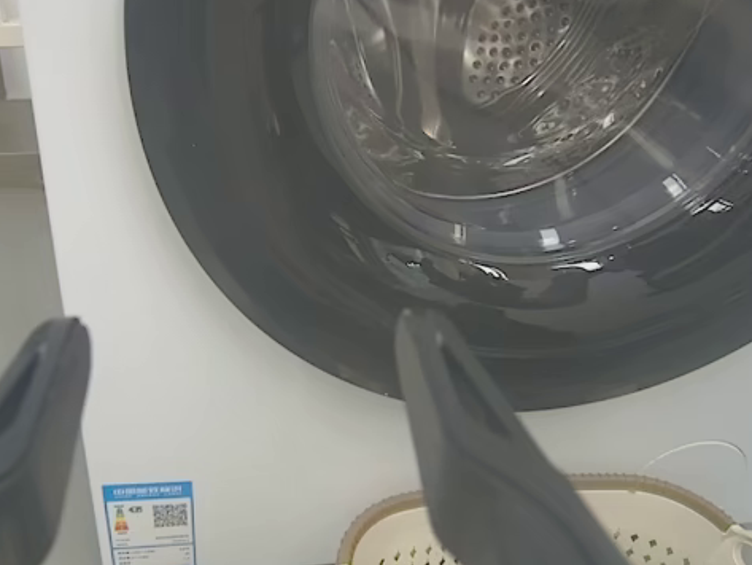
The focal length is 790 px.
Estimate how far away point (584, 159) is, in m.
0.52
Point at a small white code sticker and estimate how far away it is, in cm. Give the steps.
Position in the image: (148, 511)
Edge pixels: (109, 532), (193, 527)
Size in pixels = √((193 − 109)² + (532 − 527)²) = 84 px
Actual size ≈ 6.0 cm
Distance from the camera = focal length × actual size ÷ size in pixels = 790 × 6.0 ÷ 84 = 56.4 cm
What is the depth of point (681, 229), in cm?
48.8
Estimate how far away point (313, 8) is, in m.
0.41
